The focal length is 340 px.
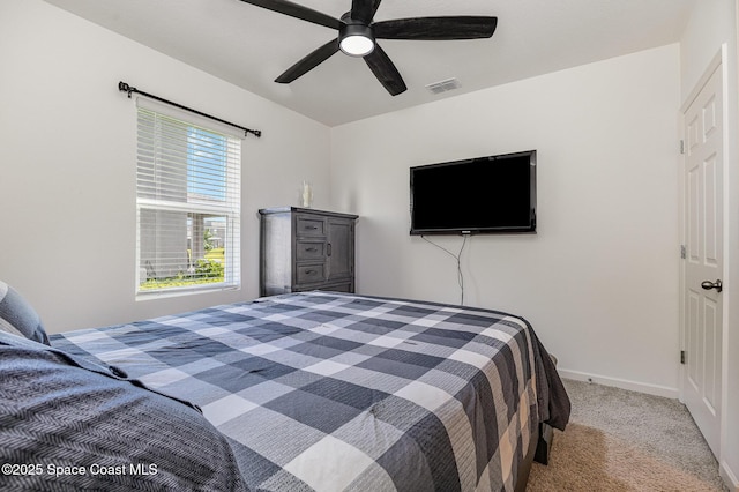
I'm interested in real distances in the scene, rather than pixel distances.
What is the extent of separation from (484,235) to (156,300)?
298 centimetres

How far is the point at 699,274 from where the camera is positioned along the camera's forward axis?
2.13m

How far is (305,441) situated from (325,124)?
13.9 ft

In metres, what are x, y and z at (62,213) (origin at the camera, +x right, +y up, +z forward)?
(-2.04, 0.22, 2.24)

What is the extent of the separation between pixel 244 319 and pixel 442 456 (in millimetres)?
1258

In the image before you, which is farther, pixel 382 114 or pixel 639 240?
pixel 382 114

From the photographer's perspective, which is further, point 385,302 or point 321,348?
point 385,302

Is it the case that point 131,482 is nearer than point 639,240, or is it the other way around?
point 131,482

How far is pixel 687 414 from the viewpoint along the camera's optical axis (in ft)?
7.54

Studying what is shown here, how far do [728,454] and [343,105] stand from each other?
393cm

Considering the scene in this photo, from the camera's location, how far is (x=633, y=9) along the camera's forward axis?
88.1 inches

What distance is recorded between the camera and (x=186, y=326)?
155 cm

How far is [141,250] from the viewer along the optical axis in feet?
8.72

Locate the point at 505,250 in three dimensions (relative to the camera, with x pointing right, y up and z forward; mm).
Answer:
(1310, -39, 3256)

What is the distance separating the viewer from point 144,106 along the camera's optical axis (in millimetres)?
2639

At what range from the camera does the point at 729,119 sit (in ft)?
5.59

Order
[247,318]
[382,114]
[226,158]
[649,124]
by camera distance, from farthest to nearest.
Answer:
[382,114] → [226,158] → [649,124] → [247,318]

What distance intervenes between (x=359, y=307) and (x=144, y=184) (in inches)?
80.2

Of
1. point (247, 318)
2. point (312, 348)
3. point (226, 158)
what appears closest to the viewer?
point (312, 348)

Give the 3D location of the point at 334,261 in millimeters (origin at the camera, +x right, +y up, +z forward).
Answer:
(-394, -174, 3770)

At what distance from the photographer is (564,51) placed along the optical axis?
2.71 m

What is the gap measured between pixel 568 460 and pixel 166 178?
3409 mm

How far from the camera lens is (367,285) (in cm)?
420
